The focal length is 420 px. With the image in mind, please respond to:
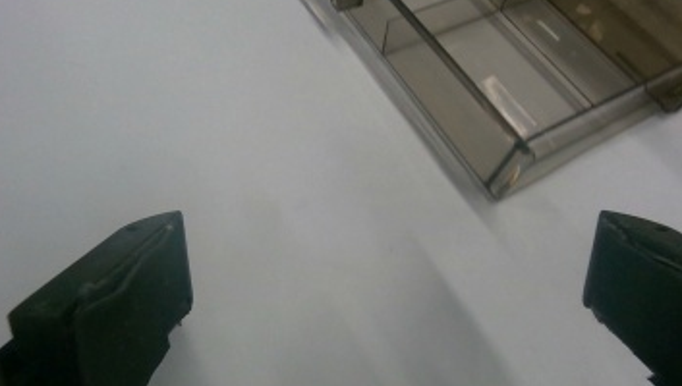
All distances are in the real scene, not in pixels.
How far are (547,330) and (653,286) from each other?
73mm

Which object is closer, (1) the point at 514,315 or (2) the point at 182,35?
(1) the point at 514,315

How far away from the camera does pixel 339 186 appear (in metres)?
0.153

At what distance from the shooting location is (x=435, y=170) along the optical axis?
15.9cm

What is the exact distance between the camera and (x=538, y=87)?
181mm

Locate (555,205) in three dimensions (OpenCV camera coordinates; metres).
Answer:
(0.081, 0.005, 0.156)

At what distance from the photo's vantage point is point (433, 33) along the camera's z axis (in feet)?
0.622

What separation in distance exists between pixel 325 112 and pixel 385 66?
0.037m

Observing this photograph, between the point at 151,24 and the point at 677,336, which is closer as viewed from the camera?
the point at 677,336

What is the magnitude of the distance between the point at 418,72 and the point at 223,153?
0.082 meters

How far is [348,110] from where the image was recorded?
0.554 ft

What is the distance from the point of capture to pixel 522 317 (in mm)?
138

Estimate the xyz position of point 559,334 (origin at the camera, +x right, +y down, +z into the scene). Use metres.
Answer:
(0.073, 0.047, 0.136)

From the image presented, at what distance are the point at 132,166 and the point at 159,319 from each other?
0.089m

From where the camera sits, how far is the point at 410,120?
0.169 m

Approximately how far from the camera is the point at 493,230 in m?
0.150

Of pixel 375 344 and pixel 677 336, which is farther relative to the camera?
pixel 375 344

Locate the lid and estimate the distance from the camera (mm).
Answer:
[522,78], 182 mm
